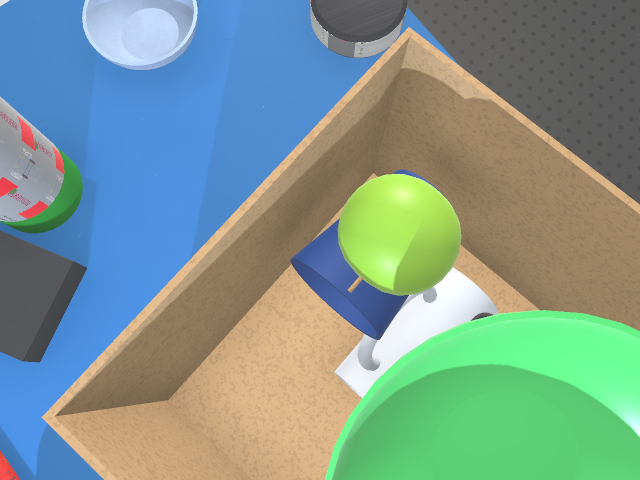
What is the distance between the camera and the bowl at (x=140, y=30)?
The camera sees the bowl at (x=140, y=30) at a depth of 0.559 m.
Range to the spot at (x=350, y=356)?
The depth of the spot at (x=350, y=356) is 0.455 m.
Find the depth of the spot at (x=632, y=443).
The spot at (x=632, y=443) has a depth from the camera of 0.314 m.
What's the difference between how far the spot at (x=348, y=336) is and how far the spot at (x=511, y=317) is from the camera?
How much farther the spot at (x=348, y=336) is than the spot at (x=511, y=317) from the camera: 0.239 m.
Kindly provide the distance between the spot at (x=511, y=317) and the bowl at (x=140, y=30).
In the real scene, the spot at (x=511, y=317) and the bowl at (x=140, y=30) are separated by 0.444 m, point to point.
How far into the scene is the spot at (x=393, y=354), counting from the camera?
The distance between the lens and the spot at (x=393, y=354) is 0.435 m.
From where this photo was taken, how far away is the spot at (x=510, y=233)?
The distance from the camera to the spot at (x=510, y=233) is 0.426 m.
Length of the straight line joining the spot at (x=248, y=389) and the spot at (x=348, y=336)?
Between the spot at (x=248, y=389) and the spot at (x=348, y=336), the distance is 0.090 m.
